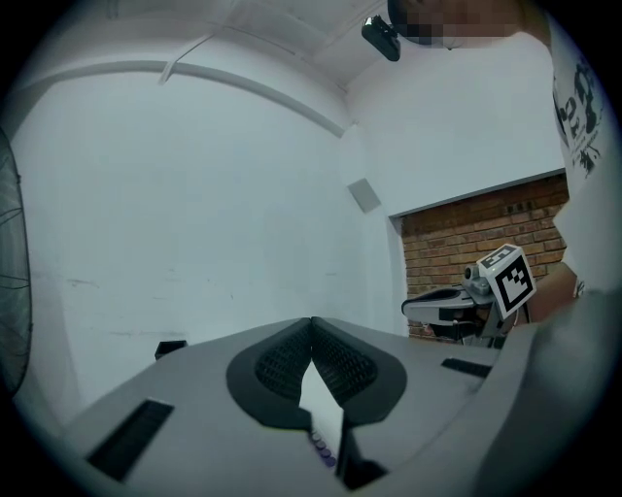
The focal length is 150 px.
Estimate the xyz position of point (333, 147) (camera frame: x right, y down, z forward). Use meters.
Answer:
(0.168, -0.764, 0.974)

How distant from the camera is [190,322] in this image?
37.5 centimetres

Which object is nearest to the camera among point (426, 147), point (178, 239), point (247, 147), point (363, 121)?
point (178, 239)

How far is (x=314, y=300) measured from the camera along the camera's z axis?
0.68 meters

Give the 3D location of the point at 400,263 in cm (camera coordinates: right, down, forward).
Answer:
(64.4, 11.3, 96.1)

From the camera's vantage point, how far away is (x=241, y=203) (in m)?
0.54

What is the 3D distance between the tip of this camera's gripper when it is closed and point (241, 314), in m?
0.49

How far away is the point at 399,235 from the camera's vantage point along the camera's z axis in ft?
3.31

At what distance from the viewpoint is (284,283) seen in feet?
1.97

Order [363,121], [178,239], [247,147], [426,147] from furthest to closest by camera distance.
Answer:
[363,121], [426,147], [247,147], [178,239]

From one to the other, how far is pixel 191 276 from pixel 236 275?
155mm

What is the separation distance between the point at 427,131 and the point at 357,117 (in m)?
0.69

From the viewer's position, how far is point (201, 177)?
1.491 ft

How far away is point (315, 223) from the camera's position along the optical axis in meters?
0.75

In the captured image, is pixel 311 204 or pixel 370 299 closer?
pixel 311 204

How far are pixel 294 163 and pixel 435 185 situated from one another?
848mm

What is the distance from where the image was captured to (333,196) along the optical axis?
0.87 m

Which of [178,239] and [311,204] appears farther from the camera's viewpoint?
[311,204]

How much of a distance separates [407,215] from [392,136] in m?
0.62

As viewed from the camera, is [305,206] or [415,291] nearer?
[305,206]

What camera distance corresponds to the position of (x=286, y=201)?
668mm

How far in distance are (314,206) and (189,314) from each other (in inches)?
28.54

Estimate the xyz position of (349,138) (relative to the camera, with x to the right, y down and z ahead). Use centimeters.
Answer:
(30.4, -88.4, 100.1)

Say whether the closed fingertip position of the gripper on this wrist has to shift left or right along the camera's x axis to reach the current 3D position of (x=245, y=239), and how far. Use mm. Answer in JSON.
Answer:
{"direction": "left", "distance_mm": 261}

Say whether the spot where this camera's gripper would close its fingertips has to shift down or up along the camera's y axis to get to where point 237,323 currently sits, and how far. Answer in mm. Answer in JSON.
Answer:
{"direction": "down", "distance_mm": 223}

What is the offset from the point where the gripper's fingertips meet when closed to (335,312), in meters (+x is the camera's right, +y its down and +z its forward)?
(0.122, 0.292, 0.635)

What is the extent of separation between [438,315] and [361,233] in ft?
2.83
